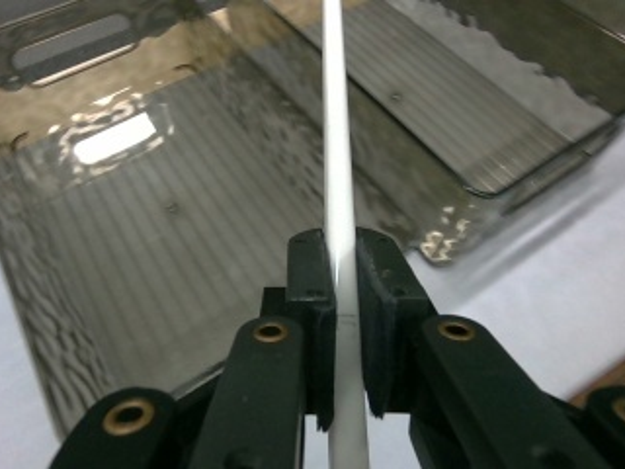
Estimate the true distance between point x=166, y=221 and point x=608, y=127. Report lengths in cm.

25.1 cm

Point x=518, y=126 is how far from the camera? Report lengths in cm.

31.2 cm

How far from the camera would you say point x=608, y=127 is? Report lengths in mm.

214 mm

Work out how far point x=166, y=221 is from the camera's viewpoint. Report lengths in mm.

268 mm

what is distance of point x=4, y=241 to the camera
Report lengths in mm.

186 mm

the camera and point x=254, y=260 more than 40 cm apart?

no

